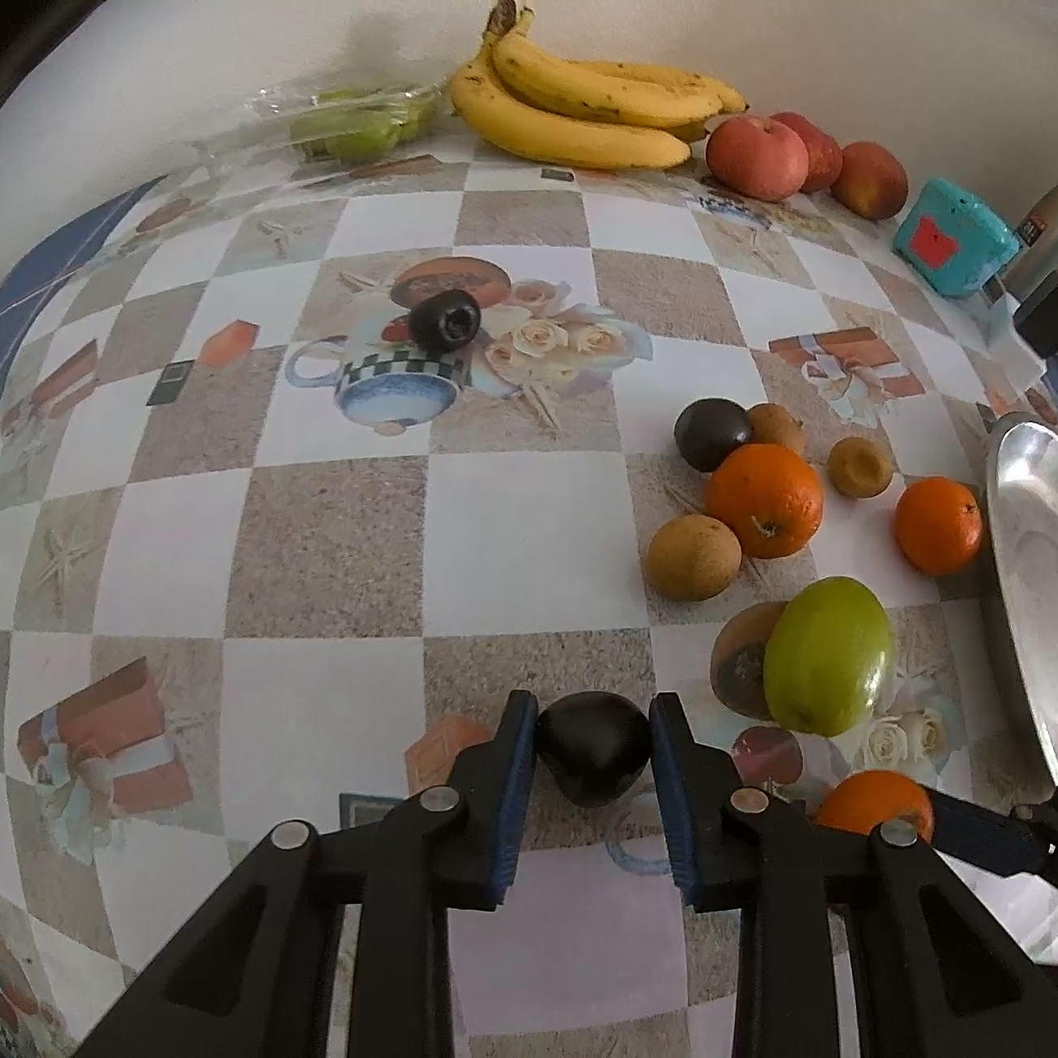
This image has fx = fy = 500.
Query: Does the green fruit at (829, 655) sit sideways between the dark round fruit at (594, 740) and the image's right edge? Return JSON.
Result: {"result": "yes"}
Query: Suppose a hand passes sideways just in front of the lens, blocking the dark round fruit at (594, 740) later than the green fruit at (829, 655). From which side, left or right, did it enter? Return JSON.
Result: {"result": "right"}
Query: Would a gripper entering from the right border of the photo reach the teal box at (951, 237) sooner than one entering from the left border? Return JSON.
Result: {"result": "yes"}
